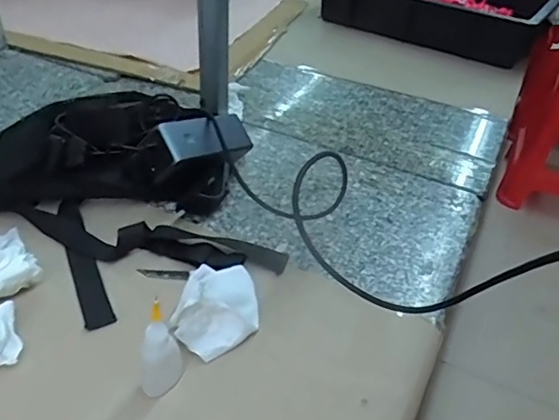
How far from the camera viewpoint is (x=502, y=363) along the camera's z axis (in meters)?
1.265

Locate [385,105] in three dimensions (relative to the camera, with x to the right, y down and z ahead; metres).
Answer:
(0.172, -0.169, 0.833)

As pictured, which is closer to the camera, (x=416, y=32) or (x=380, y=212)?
(x=380, y=212)

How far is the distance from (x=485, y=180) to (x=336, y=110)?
0.253 m

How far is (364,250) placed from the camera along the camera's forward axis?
21.16 inches

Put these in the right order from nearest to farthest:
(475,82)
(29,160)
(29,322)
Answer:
(29,322) → (29,160) → (475,82)

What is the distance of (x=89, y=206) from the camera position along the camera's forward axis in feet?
1.777

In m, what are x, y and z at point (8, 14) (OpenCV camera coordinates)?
(-0.616, -0.444, 1.132)

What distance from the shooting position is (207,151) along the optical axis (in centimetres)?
55.3

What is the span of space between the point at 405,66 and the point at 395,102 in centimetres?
27.0

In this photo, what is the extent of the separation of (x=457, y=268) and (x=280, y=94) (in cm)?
44.5

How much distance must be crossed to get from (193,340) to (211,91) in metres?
0.405

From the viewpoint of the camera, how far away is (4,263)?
43.3 cm

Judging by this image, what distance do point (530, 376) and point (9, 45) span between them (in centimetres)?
135.3

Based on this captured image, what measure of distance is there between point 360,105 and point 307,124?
11.3 centimetres

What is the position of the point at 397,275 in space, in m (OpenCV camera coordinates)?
(0.117, 0.065, 0.512)

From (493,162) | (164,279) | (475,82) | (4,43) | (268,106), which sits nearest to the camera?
(164,279)

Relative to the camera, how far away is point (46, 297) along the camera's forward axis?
456 mm

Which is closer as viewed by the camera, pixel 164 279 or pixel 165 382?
pixel 165 382

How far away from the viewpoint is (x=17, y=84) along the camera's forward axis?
79.6 centimetres

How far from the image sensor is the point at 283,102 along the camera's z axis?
812 mm

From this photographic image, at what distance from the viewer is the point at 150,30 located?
1.059 m

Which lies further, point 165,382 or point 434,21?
point 434,21
